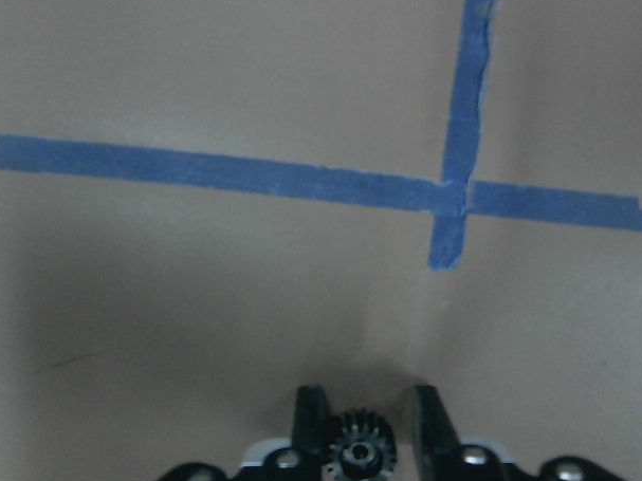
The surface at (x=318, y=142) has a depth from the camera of 5.6 in.
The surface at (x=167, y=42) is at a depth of 5.4 in.
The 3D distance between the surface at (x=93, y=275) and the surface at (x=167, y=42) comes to 2.8 in.
